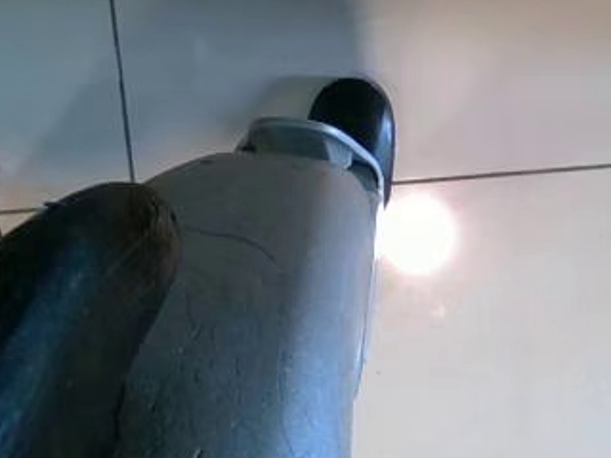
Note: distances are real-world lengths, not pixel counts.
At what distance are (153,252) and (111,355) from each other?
16 millimetres

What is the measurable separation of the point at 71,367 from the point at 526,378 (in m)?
0.597

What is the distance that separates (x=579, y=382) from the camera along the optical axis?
620 mm

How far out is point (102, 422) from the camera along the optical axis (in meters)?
0.082

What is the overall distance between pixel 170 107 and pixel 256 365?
501 millimetres

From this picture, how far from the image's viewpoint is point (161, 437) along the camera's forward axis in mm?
103

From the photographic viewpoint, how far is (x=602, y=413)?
62.3 centimetres

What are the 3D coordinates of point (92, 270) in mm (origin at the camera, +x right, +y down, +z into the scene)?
(-21, 4, 78)

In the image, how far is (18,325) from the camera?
0.223 feet

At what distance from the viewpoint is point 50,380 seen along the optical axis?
0.069 m

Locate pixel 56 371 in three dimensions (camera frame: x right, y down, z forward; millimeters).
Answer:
(-22, 12, 70)

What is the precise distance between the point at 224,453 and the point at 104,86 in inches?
21.17

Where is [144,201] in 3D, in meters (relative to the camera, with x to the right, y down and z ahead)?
(-0.020, -0.004, 0.097)

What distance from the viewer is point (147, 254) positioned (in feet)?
0.304

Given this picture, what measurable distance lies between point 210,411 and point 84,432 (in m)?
0.035

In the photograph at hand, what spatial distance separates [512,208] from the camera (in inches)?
23.51

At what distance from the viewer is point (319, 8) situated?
57.1cm

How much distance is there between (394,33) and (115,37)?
21.7 centimetres
